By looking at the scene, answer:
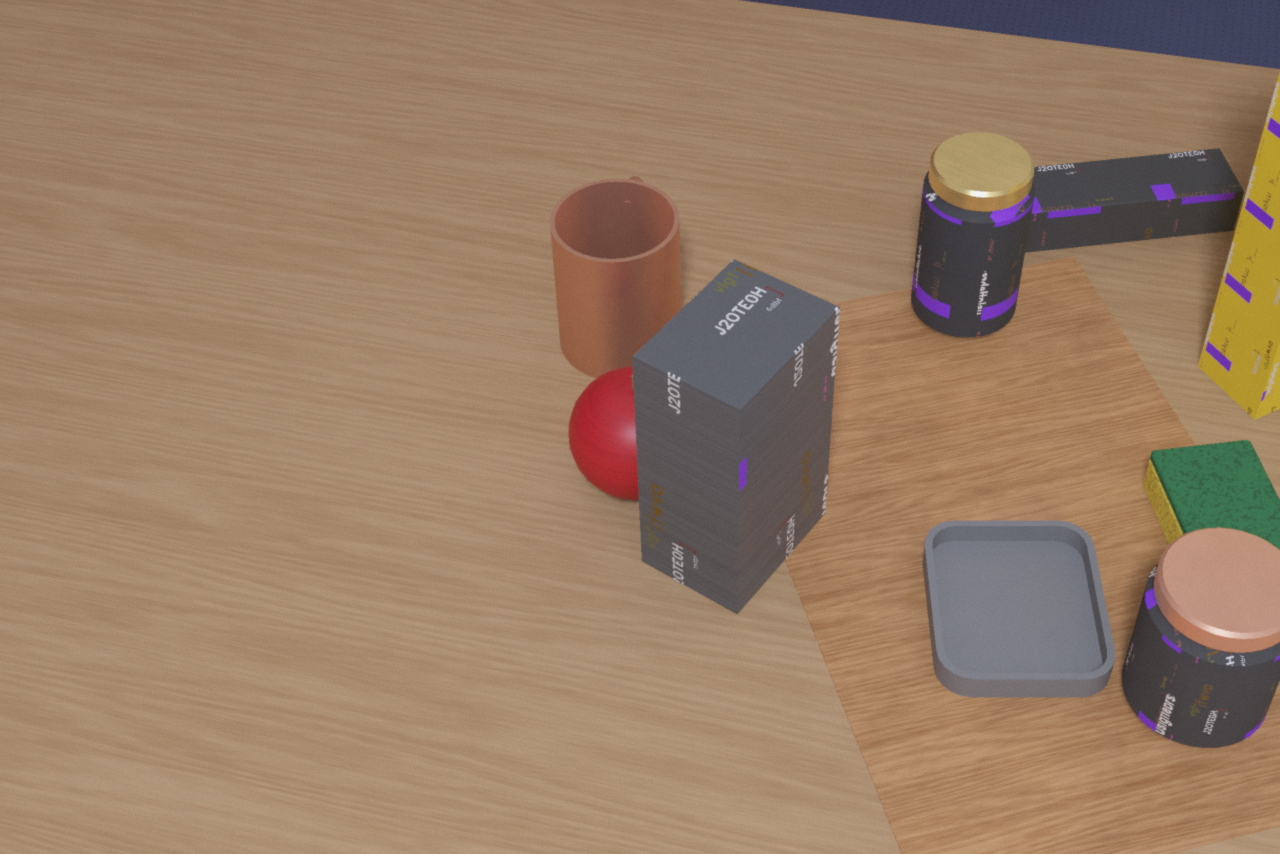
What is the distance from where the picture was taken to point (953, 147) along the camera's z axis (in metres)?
1.083

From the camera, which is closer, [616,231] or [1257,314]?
[1257,314]

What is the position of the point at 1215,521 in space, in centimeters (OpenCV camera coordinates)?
(32.1, 5.3, 98.9)

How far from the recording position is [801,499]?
39.26 inches

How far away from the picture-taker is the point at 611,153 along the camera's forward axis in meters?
1.285

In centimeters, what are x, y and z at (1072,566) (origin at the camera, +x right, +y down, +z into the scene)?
(24.5, 7.9, 100.5)

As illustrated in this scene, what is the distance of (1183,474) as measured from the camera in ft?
3.327

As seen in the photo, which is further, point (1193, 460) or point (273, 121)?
point (273, 121)

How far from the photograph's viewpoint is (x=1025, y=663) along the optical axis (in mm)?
960

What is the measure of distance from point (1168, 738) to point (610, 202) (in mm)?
465

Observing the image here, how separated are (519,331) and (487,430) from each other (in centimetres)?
9.0

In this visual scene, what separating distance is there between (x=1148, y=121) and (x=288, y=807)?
78.9 cm

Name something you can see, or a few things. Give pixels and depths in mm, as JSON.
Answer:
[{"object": "tray", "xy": [1016, 609], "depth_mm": 985}]

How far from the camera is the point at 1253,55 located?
2.611 meters

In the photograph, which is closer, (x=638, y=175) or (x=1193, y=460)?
(x=1193, y=460)

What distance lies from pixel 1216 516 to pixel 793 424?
9.94 inches

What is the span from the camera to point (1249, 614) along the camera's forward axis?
2.823 ft

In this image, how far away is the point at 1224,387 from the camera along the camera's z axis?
3.605 feet
